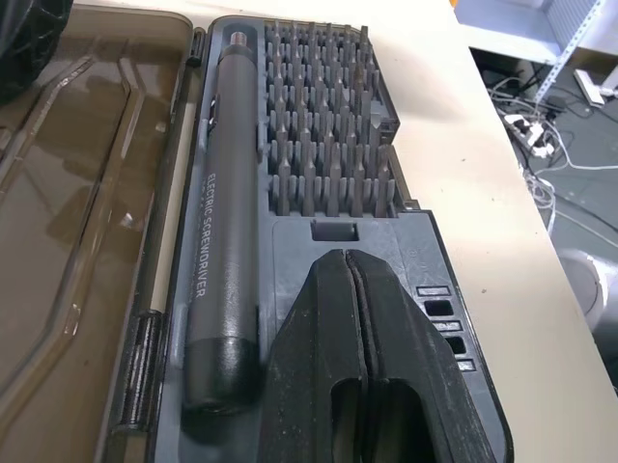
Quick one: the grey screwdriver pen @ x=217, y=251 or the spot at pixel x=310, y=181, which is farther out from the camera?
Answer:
The spot at pixel x=310, y=181
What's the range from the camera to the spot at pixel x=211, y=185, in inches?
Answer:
4.4in
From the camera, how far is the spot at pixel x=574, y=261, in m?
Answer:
0.283m
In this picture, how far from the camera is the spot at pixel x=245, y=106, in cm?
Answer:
13.4cm
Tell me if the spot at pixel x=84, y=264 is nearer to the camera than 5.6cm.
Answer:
No
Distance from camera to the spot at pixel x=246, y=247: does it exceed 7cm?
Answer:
Yes
